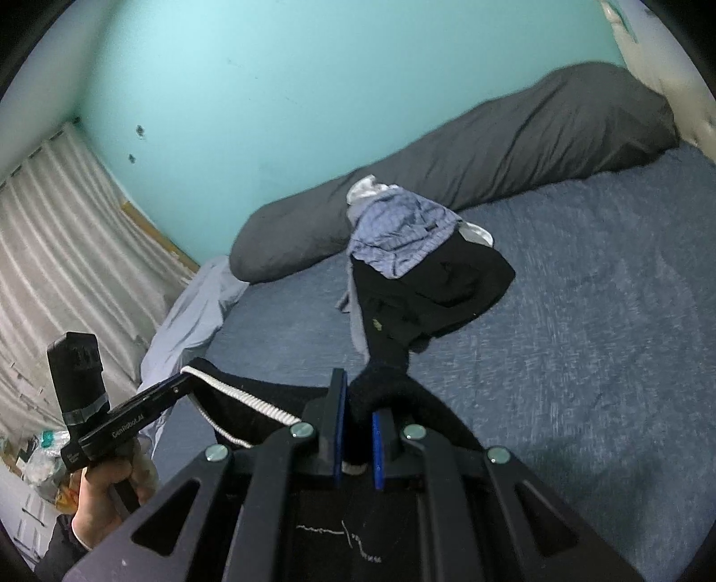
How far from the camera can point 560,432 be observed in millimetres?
260

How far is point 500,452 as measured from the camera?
6.4 cm

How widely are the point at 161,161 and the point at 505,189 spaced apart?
1.783m

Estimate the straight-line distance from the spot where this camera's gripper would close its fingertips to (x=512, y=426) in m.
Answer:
0.311

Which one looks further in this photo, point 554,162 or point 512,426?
point 554,162

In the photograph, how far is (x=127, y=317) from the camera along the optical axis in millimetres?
1427

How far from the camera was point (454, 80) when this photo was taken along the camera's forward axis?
0.636m

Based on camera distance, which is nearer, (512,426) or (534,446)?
(534,446)

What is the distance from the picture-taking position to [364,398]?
0.096m

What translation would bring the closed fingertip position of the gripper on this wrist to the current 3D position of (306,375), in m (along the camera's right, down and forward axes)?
(-0.120, 0.129, 0.505)

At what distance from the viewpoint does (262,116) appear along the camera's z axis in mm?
914

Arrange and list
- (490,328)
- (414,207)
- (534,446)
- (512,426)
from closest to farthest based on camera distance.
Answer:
(534,446)
(512,426)
(490,328)
(414,207)

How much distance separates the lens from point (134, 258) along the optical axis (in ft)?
4.971

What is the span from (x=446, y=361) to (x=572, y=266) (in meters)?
0.307

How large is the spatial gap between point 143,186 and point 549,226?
2239 millimetres

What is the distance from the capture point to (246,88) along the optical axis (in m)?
0.814

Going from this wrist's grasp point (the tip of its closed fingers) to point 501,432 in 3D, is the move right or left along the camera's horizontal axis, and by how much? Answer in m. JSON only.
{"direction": "right", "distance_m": 0.201}

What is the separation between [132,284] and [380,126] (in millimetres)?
1887

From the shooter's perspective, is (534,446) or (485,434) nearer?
(534,446)

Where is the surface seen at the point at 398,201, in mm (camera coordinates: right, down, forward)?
(105, -266, 659)

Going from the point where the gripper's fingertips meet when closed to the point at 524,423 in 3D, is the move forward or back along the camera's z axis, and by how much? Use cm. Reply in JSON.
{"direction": "forward", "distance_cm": 17.5}

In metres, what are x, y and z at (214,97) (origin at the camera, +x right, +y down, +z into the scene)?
(-0.647, -0.949, 0.856)

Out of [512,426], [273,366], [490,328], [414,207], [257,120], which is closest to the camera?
[512,426]

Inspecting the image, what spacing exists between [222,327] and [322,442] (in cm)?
126.4

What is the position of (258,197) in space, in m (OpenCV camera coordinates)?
(-0.498, -0.554, 1.259)

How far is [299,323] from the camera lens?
2.690 ft

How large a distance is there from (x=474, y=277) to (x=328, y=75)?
2.883ft
